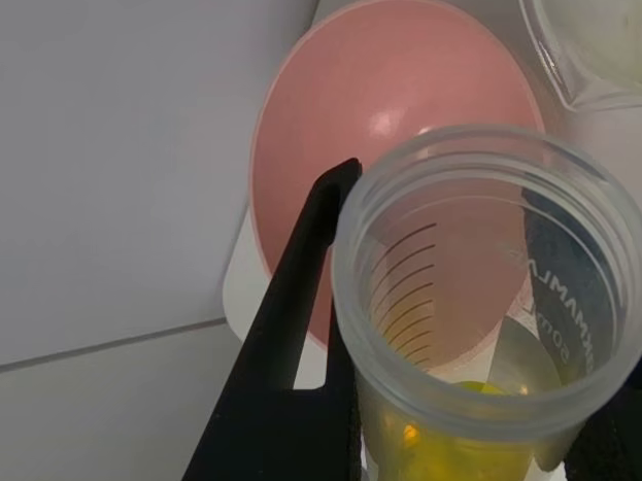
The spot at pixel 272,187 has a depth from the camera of 12 inches.
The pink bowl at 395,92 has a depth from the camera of 12 inches.
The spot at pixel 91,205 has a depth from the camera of 14 inches.
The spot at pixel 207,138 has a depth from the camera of 15 inches.
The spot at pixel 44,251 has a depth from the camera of 14 inches.
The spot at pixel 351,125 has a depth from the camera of 13 inches.
